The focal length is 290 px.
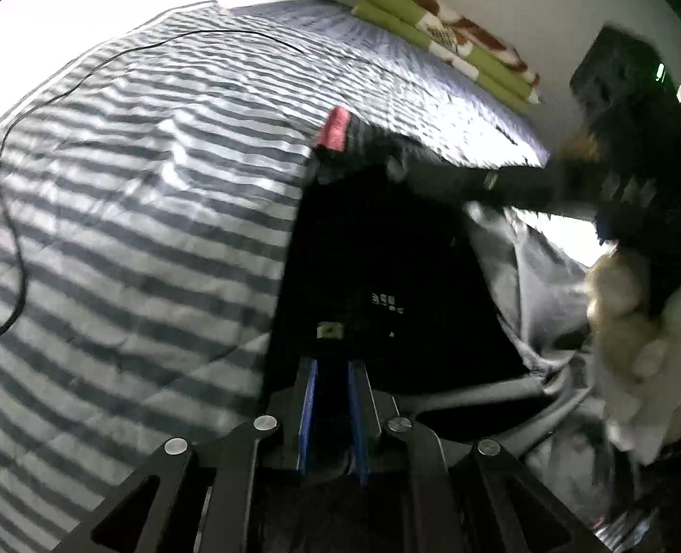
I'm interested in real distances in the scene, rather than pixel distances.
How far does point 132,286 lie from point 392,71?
0.56 meters

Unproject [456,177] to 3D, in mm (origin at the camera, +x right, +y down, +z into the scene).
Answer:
(52, -45, 120)

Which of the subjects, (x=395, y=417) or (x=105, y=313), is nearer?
(x=395, y=417)

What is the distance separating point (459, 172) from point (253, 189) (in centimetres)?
12.5

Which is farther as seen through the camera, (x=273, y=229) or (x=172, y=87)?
(x=172, y=87)

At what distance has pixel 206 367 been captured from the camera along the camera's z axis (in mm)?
120

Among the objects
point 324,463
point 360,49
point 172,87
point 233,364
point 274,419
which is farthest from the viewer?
point 360,49

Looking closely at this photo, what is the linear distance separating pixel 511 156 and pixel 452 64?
73.2 cm

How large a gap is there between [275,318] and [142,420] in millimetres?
83

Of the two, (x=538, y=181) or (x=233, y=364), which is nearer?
(x=538, y=181)

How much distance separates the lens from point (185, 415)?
10.5cm

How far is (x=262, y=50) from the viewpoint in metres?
0.30

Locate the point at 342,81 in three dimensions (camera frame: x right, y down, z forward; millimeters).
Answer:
(4, -258, 328)

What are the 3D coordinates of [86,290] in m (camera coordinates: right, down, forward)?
(-0.127, 0.005, 0.107)

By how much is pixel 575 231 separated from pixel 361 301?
640 millimetres

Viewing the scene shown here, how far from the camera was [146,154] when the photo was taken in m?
0.16

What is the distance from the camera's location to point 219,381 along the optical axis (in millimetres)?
119

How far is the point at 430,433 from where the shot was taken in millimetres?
70

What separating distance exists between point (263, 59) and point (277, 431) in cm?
39.0

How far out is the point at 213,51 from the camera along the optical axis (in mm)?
259

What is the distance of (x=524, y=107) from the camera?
3.121 ft

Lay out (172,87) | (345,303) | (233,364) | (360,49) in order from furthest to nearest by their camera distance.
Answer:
(360,49) → (172,87) → (345,303) → (233,364)

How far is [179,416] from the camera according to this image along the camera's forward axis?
0.10 metres
